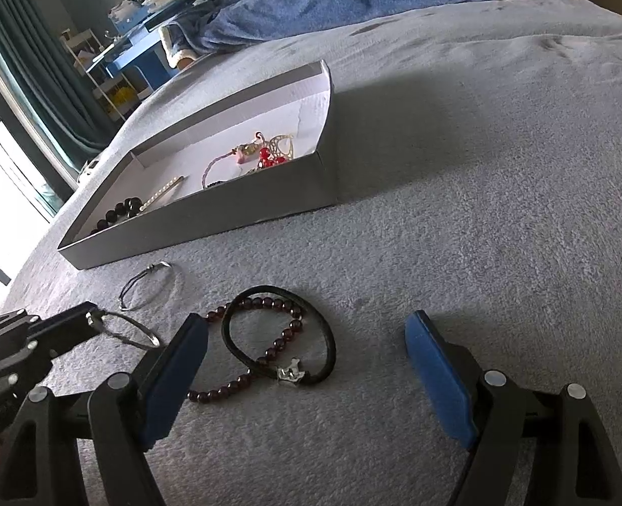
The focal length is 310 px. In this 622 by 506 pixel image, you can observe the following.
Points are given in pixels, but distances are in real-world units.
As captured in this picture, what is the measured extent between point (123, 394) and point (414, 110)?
0.254 metres

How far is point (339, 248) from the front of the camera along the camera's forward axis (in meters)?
0.155

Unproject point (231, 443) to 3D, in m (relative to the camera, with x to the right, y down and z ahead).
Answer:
(-0.032, 0.078, 0.106)

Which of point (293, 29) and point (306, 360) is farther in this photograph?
point (293, 29)

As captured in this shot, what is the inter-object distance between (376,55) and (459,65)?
140mm

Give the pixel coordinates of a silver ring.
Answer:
[126, 330]

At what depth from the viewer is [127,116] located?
5.903 ft

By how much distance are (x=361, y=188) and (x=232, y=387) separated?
129mm

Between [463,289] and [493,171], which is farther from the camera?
[493,171]

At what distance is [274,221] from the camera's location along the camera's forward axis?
0.624 ft

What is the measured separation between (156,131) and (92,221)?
30.2 cm

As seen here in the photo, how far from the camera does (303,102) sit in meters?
0.293

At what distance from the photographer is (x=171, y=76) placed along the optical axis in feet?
5.518

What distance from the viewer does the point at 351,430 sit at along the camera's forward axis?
9.7 cm

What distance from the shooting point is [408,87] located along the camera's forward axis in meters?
0.250

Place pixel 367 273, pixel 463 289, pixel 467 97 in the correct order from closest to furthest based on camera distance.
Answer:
pixel 463 289
pixel 367 273
pixel 467 97

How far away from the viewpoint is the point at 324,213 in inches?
6.98

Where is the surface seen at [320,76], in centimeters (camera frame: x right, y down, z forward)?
(1.1, -18.0, 28.1)
